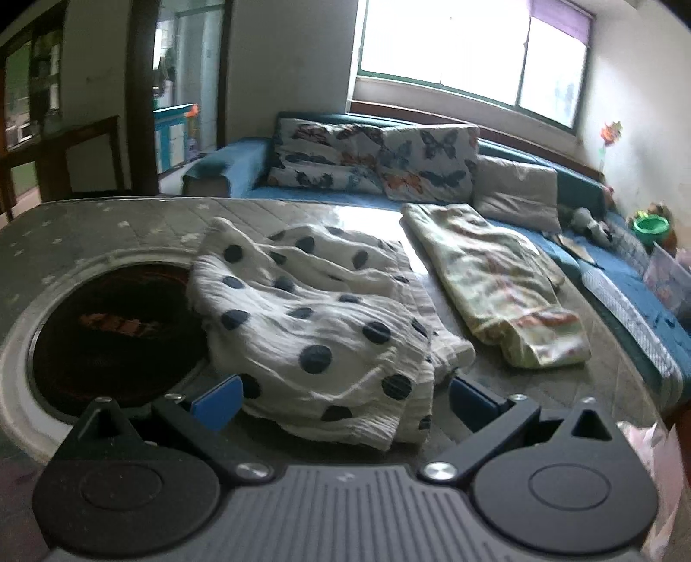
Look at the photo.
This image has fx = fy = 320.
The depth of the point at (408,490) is 0.050 meters.
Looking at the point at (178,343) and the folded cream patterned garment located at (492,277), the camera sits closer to the point at (178,343).
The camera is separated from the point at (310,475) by 0.055 meters.
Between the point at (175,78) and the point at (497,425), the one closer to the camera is the point at (497,425).
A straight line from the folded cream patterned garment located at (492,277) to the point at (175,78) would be 4.157 meters long.
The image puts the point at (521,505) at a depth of 0.041 meters.
